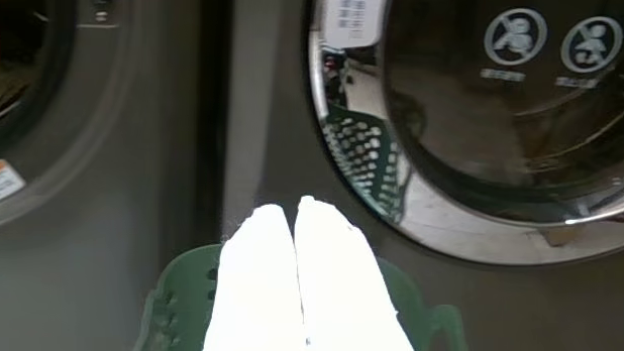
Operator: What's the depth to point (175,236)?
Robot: 78.1 cm.
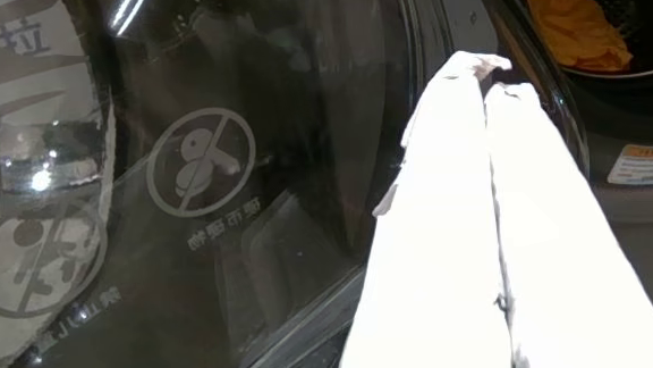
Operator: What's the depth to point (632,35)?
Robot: 85.8 cm.
